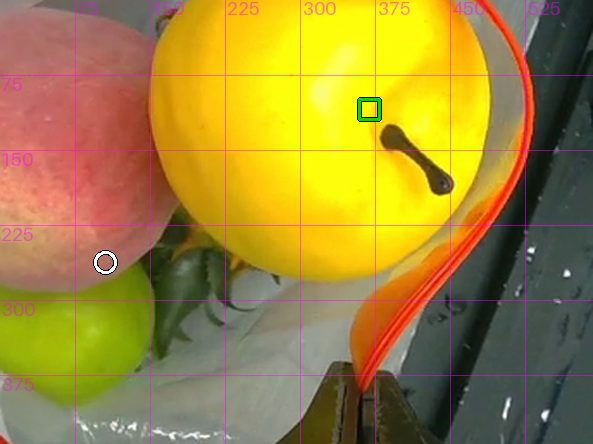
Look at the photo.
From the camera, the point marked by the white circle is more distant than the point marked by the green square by 0.038 m.
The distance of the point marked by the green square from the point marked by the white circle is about 0.082 m.
